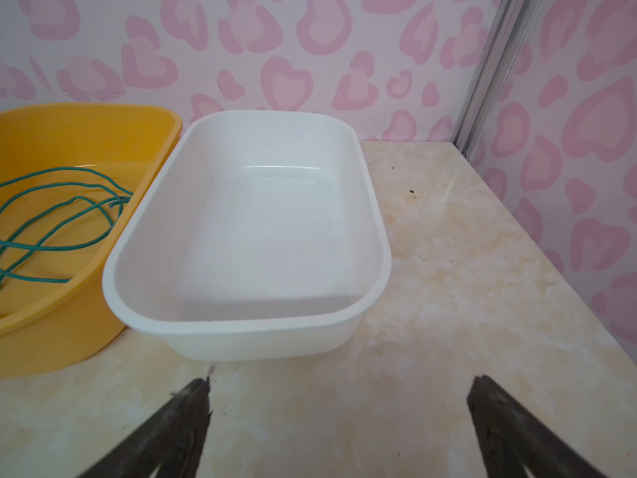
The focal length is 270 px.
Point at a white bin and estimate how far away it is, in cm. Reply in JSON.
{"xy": [250, 263], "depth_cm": 23.4}
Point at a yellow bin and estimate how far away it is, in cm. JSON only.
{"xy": [32, 327], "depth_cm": 12.9}
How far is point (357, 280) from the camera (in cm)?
22.1
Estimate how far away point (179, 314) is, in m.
0.20
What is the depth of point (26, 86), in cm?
34.4
